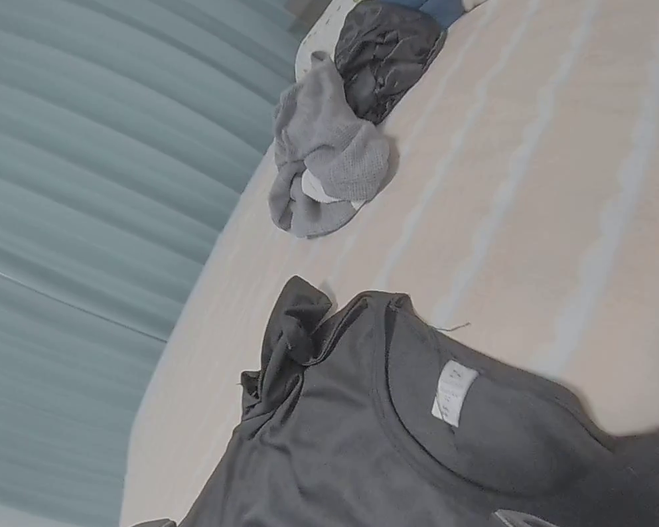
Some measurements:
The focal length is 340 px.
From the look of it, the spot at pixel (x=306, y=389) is 269 millimeters from the camera.
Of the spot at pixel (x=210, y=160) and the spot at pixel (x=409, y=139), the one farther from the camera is the spot at pixel (x=210, y=160).
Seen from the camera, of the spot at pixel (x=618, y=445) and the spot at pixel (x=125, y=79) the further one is the spot at pixel (x=125, y=79).
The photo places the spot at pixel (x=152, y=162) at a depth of 1380 millimeters.
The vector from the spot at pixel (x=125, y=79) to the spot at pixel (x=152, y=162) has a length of 372 millimeters.
